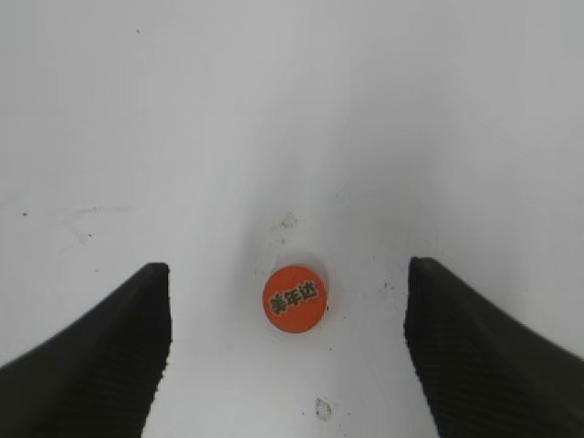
The estimated depth of the spot at x=27, y=90 from the camera is 0.247 metres.
The depth of the spot at x=282, y=107 is 0.235 metres.
The camera sees the spot at x=427, y=243 at a depth of 0.213 metres.
The spot at x=543, y=197 has a depth from the camera of 0.215 metres.
The distance of the spot at x=543, y=197 from the spot at x=460, y=263 is about 0.051 metres.
From the lens, the spot at x=54, y=127 is about 0.241 metres away.
The vector from the spot at x=282, y=107 to the spot at x=427, y=243 has a length of 0.100 metres.
Taking depth into account, the spot at x=43, y=240 and the spot at x=54, y=127 are 0.061 metres apart.
